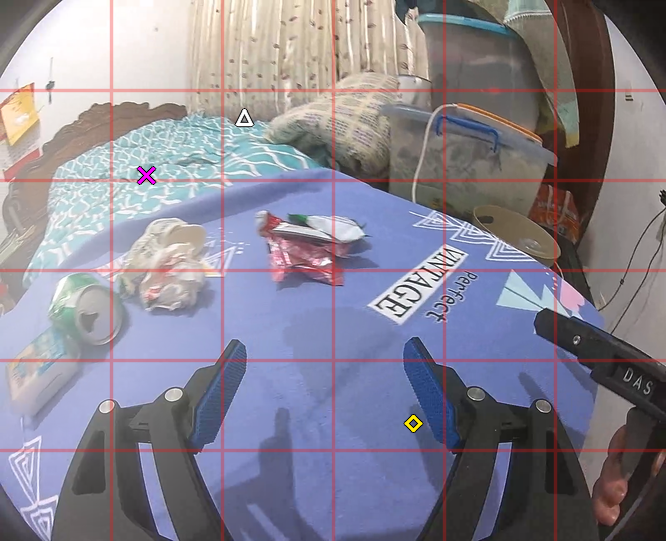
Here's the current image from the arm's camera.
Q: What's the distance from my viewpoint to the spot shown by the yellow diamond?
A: 13.7 cm.
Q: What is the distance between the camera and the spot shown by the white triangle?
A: 150.1 cm.
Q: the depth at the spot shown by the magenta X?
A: 78.2 cm.
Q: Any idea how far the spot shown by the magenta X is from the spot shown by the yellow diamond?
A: 113.7 cm.
